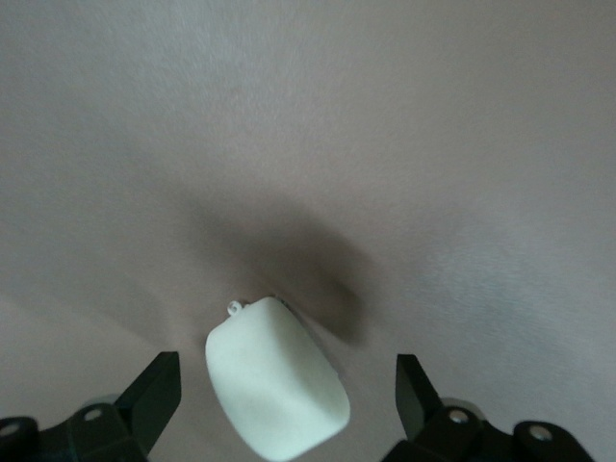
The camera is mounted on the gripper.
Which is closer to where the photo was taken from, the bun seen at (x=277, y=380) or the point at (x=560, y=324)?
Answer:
The bun seen at (x=277, y=380), it seems.
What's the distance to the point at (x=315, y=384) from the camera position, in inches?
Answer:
The depth is 6 inches.
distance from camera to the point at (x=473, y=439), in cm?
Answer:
Roughly 10 centimeters from the viewpoint.
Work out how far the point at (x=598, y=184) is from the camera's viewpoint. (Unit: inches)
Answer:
About 6 inches from the camera.
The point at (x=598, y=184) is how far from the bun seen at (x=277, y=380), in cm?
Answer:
Close to 16 centimeters.
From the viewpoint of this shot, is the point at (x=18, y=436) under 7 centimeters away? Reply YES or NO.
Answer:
NO
